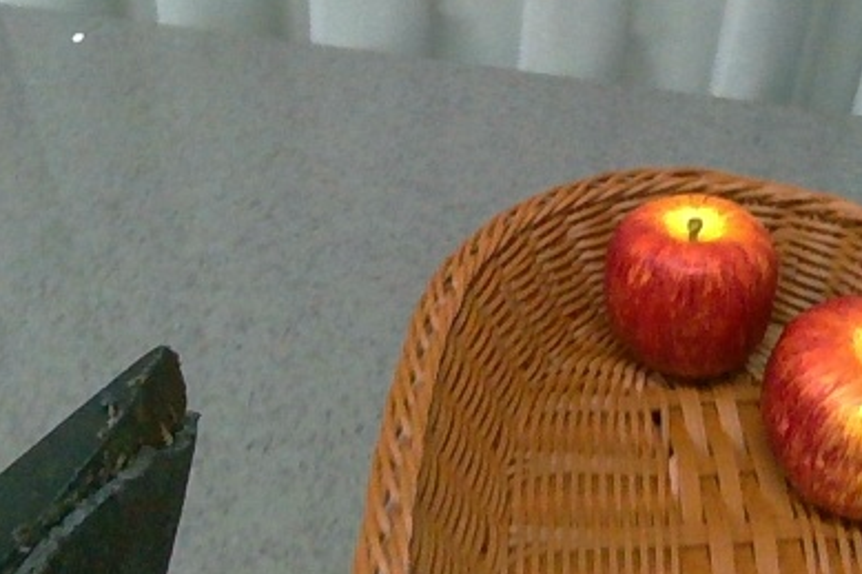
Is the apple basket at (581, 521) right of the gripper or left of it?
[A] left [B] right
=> [B] right
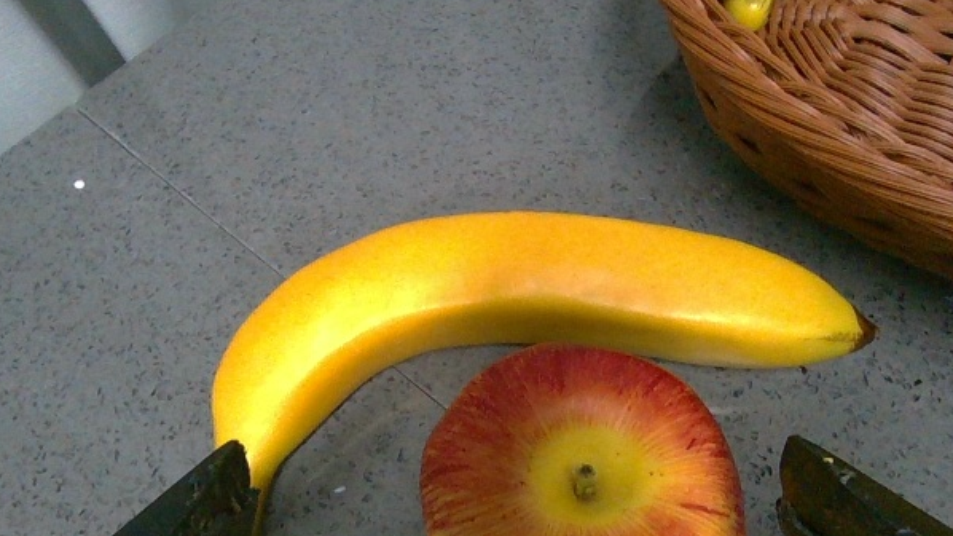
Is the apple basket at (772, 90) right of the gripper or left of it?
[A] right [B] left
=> [A] right
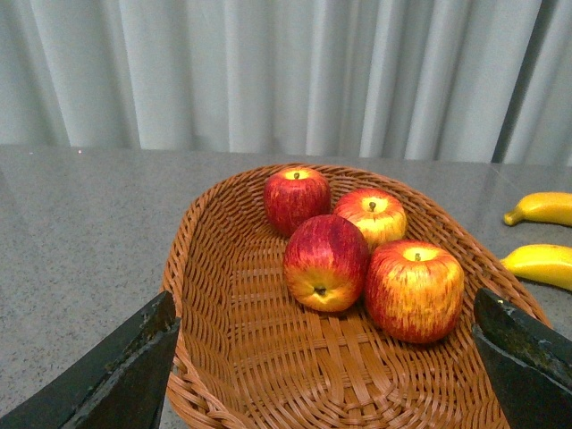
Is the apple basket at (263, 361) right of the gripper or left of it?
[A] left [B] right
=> [A] left
